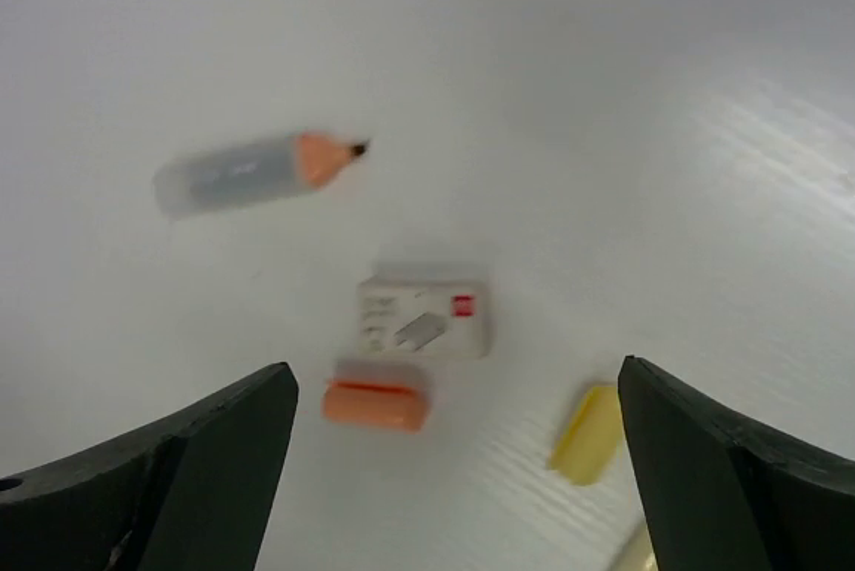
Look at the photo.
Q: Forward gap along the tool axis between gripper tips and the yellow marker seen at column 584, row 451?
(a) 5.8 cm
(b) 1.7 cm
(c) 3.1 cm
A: b
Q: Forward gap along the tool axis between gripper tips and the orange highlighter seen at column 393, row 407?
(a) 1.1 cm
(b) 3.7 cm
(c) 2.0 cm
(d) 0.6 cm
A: b
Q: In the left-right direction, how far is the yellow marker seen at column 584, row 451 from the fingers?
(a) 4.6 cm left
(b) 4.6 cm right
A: b
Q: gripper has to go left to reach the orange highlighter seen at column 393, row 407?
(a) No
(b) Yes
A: b
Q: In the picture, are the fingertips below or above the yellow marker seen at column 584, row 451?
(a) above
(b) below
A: a
